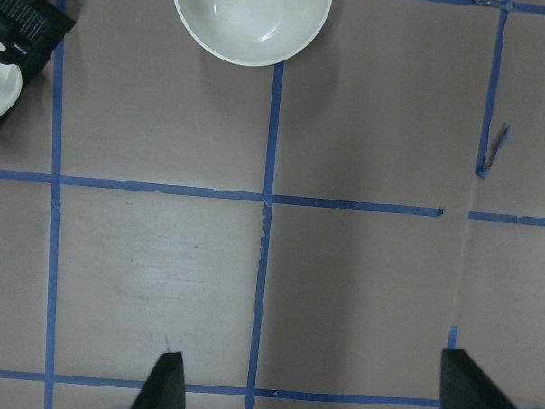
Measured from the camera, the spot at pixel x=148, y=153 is 47.3 cm away.
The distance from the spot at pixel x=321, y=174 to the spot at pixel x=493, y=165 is 20.1 cm.
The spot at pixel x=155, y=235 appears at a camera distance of 48.4 cm.
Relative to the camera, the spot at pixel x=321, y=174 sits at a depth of 48.2 cm.
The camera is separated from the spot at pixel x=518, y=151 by 48.5 cm.
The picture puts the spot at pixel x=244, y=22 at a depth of 45.2 cm.
